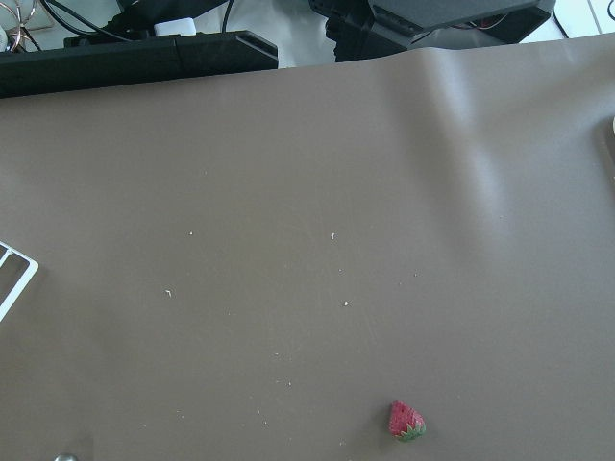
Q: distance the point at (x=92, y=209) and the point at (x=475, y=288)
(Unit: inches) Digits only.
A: 15.9
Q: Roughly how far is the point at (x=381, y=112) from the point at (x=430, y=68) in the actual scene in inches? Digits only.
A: 3.3
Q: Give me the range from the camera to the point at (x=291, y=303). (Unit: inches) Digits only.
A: 17.8
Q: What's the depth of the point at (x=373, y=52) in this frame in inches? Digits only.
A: 21.7
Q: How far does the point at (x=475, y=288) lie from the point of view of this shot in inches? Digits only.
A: 18.7
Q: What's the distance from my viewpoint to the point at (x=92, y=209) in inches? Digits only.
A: 17.9
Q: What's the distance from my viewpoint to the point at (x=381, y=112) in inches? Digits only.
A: 20.1
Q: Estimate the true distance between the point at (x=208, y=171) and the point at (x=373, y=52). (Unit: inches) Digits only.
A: 10.1
